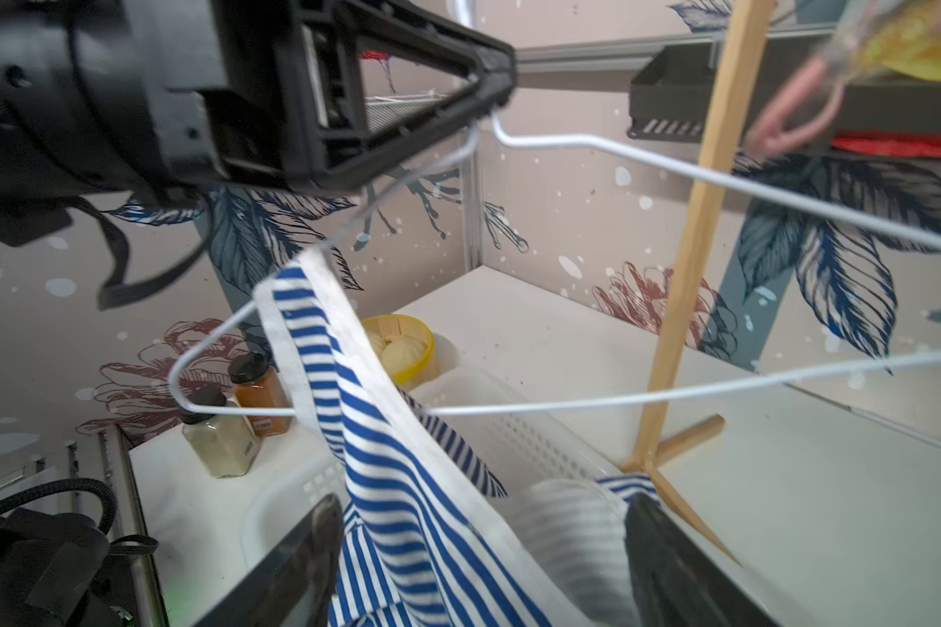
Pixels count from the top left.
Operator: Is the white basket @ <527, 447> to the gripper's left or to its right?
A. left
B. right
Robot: B.
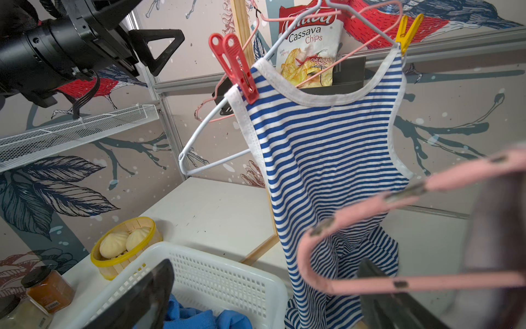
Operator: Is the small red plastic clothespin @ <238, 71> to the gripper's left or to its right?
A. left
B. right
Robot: A.
